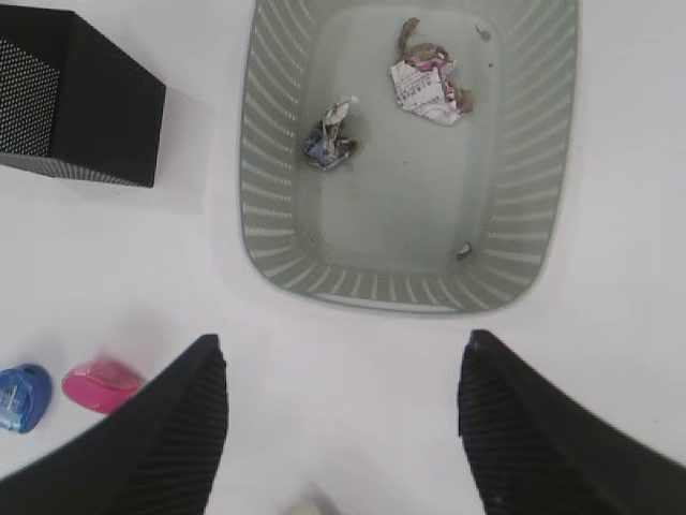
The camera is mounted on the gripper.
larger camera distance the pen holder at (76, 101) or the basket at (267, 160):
The basket
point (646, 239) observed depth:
33.1cm
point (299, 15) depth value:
31.9cm
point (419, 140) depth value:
34.2cm
